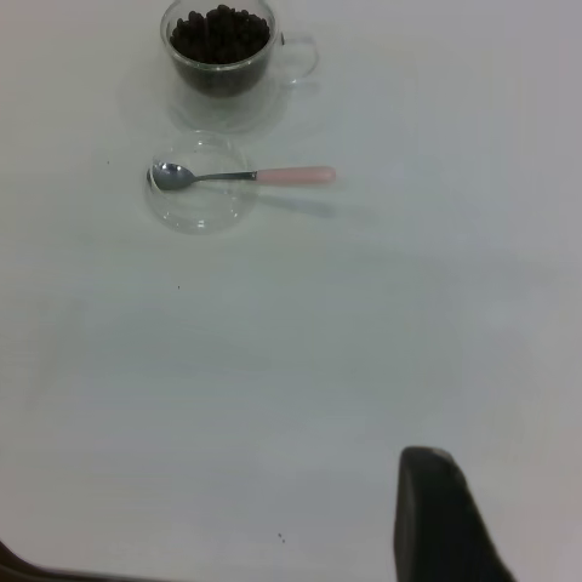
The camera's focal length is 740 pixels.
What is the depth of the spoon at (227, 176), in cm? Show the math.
True size ≈ 14.6 cm
Edge pixels: (147, 176), (335, 176)
Size in pixels = 335 - 147 = 188 px
Depth = focal length * true size / size in pixels = 740 * 14.6 / 188 = 57.5 cm
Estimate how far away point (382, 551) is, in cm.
44.2
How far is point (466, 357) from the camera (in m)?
0.50
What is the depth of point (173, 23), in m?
0.56
